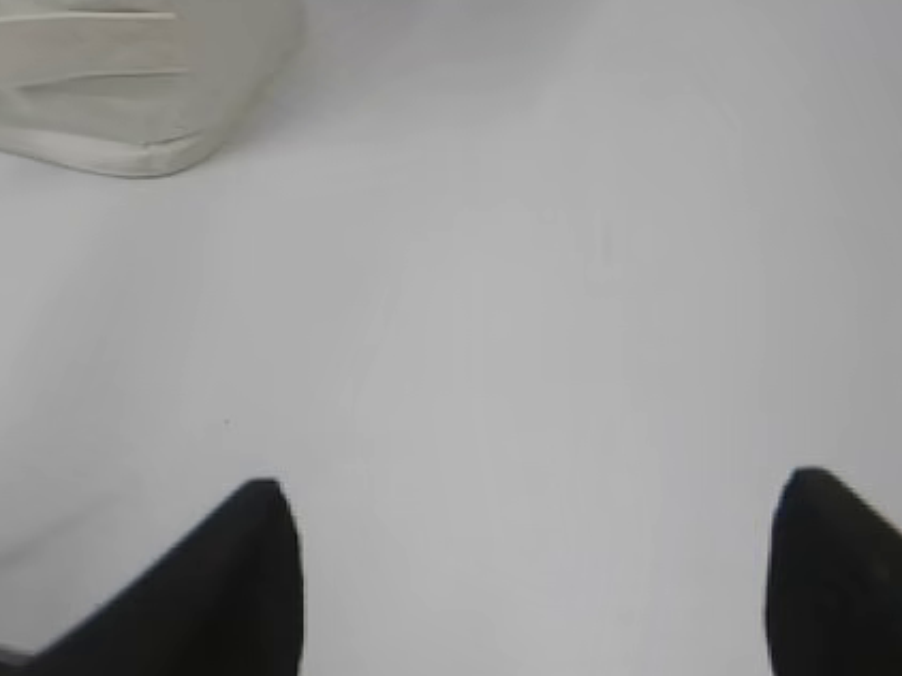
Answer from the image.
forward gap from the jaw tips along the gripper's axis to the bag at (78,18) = 11 in.
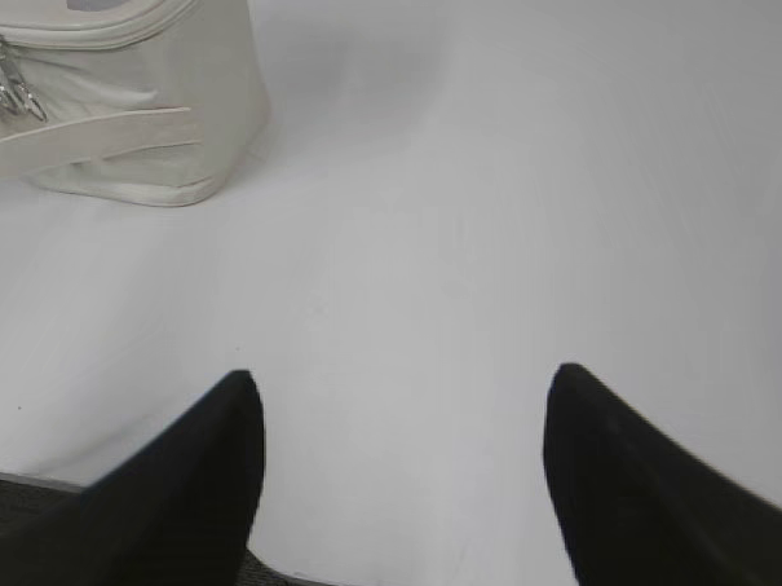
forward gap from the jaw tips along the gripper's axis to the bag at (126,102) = 11 in.
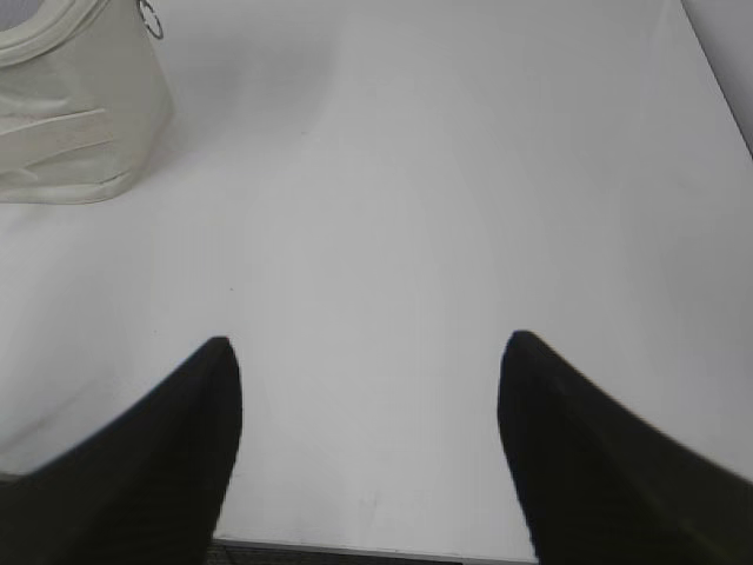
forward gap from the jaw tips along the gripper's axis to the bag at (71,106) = 10 in.
